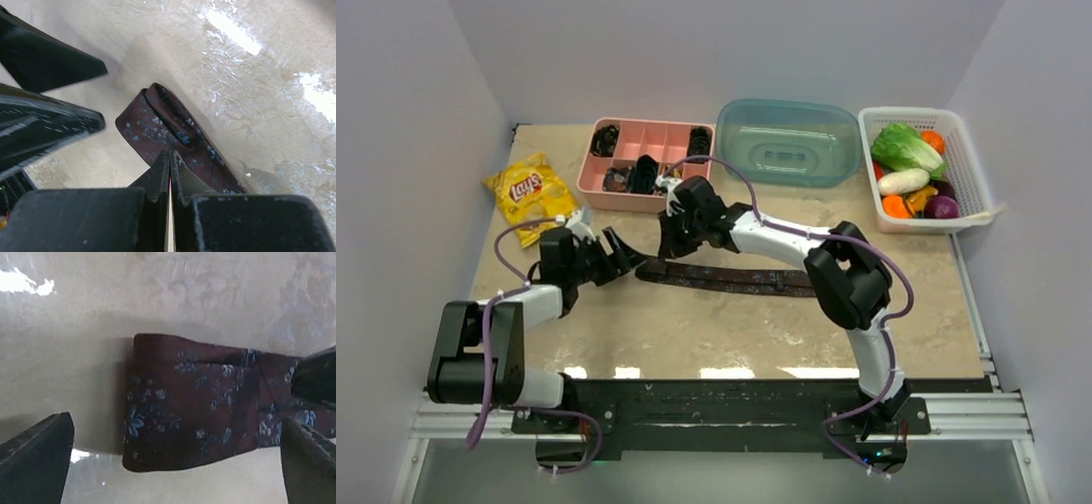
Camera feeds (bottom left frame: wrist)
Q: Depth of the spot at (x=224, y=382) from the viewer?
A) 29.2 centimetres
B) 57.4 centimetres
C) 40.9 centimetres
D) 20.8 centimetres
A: D
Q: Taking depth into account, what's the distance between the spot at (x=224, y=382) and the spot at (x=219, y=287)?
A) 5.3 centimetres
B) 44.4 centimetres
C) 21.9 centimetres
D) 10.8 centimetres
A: A
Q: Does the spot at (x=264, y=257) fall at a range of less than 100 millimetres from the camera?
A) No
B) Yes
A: A
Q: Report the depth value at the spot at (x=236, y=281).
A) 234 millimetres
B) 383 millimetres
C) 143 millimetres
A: A
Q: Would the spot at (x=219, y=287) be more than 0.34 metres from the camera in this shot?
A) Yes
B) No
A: B
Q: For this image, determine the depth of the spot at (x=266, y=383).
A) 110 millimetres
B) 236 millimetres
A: B
